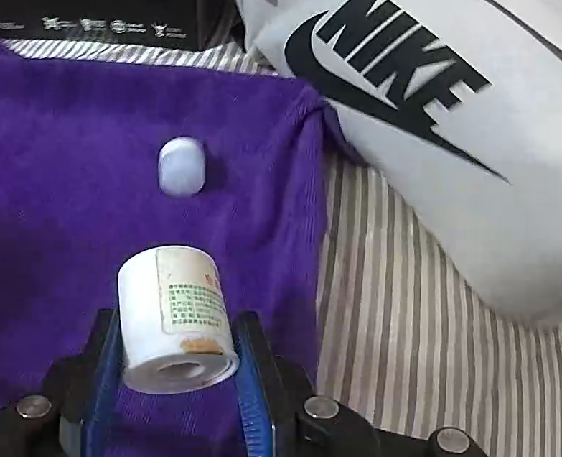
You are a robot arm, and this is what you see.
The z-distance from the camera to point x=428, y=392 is 19 cm.
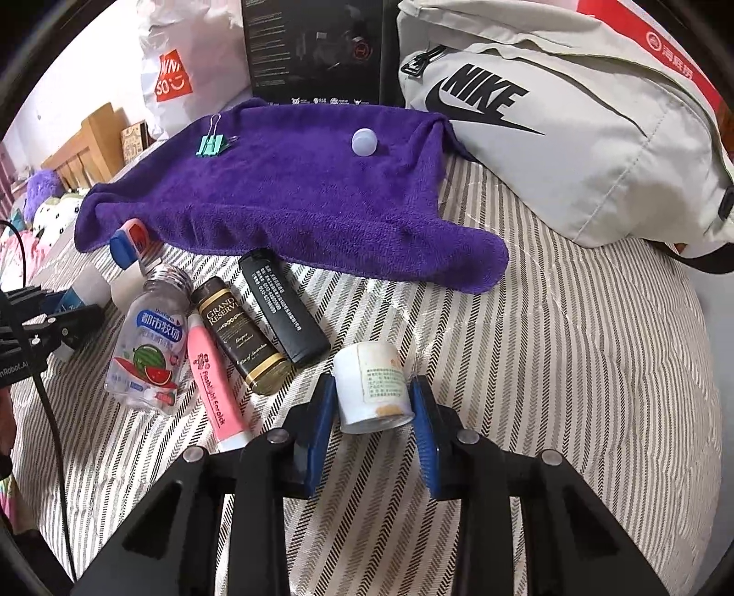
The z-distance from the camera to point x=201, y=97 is 27 cm.
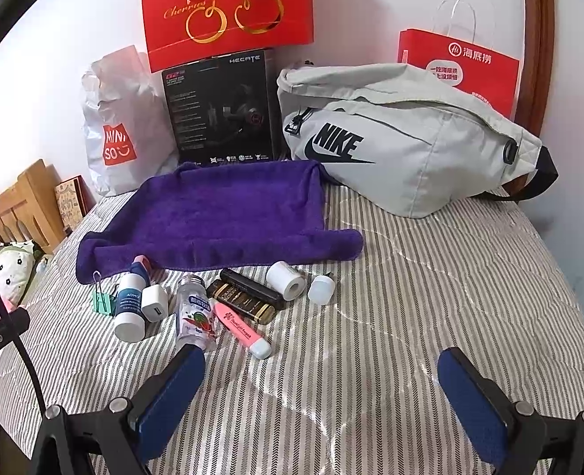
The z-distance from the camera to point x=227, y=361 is 22 cm.
